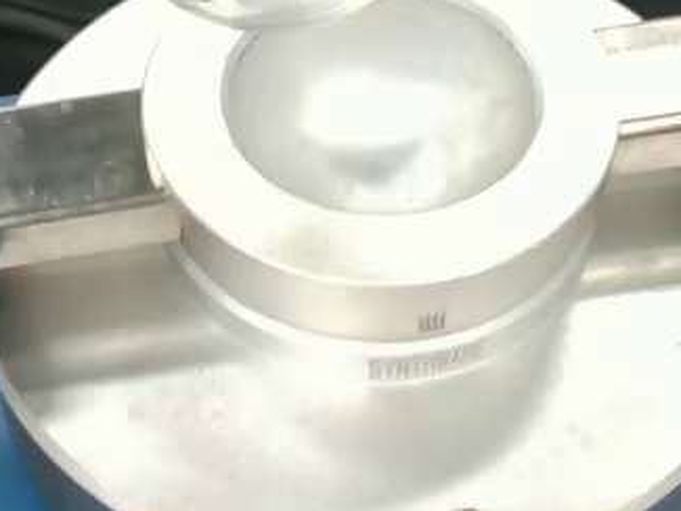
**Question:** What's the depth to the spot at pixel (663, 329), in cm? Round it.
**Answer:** 21 cm

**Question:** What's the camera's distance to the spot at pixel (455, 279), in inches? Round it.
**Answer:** 7 in

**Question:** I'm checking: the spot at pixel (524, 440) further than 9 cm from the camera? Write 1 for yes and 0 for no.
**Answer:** 1

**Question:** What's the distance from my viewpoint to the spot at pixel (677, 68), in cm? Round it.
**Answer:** 21 cm

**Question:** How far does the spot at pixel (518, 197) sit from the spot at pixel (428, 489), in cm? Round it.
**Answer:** 5 cm

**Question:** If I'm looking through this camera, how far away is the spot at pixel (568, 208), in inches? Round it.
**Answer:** 8 in

